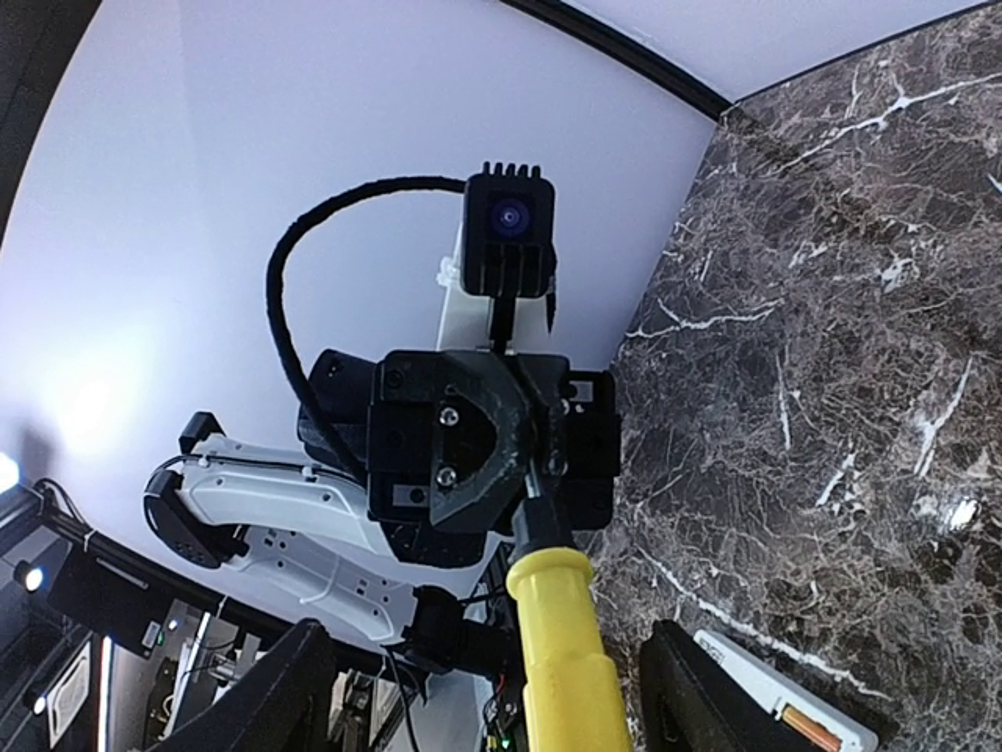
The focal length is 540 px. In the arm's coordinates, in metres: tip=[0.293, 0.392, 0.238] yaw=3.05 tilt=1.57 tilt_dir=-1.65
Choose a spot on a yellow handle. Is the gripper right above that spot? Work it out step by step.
Yellow handle: pixel (561, 658)
Going straight down, the gripper lands at: (956, 712)
Offset right in the picture ~ 0.011 m (measured in the arm's xy plane; from this camera angle, the point appears left of the landing spot)
Offset up in the picture ~ -0.007 m (measured in the arm's xy plane; from this camera angle, the point appears above the landing spot)
Picture right, in the arm's axes = (cos(yaw), sin(yaw)) = (cos(3.05), sin(3.05)) = (-0.996, 0.091)
Picture up, in the arm's axes = (-sin(yaw), cos(yaw)) = (-0.091, -0.996)
Move = offset right * picture right + offset up * picture up = 0.011 * (-0.996, 0.091) + (-0.007) * (-0.091, -0.996) = (-0.010, 0.008) m
New position = tip + move = (0.293, 0.392) + (-0.010, 0.008) = (0.283, 0.400) m
Distance to move = sqrt((-0.010)**2 + 0.008**2) = 0.013 m
Lined up (within 0.02 m)? 0.013 < 0.02, so yes
